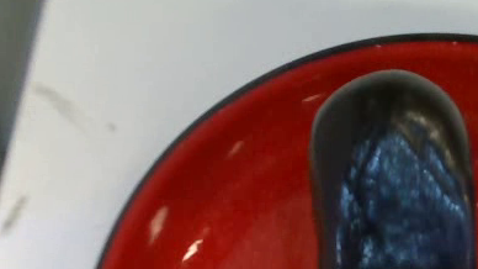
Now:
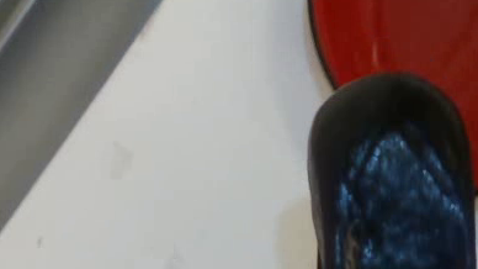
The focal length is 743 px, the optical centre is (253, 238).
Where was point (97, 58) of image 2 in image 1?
out of view
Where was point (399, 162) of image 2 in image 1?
moved
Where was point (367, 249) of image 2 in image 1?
moved
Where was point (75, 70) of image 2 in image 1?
out of view
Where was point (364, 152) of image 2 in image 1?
moved
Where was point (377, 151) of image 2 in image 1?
moved
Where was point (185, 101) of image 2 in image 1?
out of view
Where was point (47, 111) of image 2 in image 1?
out of view
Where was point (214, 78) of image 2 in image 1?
out of view
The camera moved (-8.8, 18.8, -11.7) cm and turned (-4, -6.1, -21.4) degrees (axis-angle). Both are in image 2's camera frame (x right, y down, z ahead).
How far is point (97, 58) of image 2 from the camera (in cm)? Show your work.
Same point in image 1: out of view, so can't triangulate
Depth by eye: about 51.4 cm
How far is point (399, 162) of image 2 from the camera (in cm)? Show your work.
Same point in image 1: it moved, so can't triangulate
Depth by eye: about 15.1 cm
